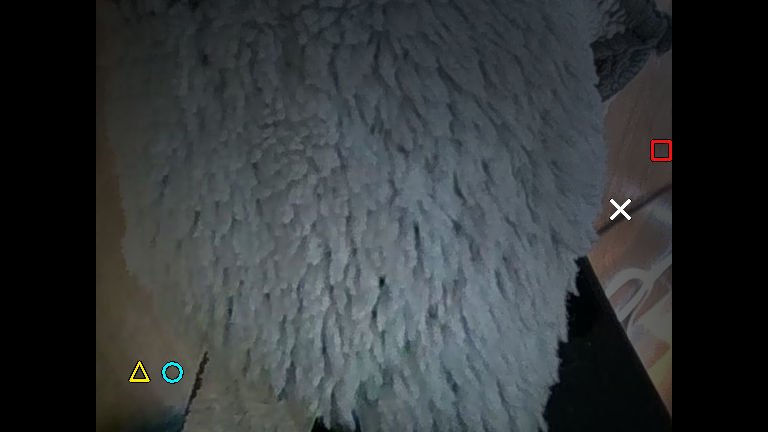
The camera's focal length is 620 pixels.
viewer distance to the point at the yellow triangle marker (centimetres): 35
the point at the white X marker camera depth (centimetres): 78
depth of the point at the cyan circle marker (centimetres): 37
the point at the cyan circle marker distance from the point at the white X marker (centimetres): 60
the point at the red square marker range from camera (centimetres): 75
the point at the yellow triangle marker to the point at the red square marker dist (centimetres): 65
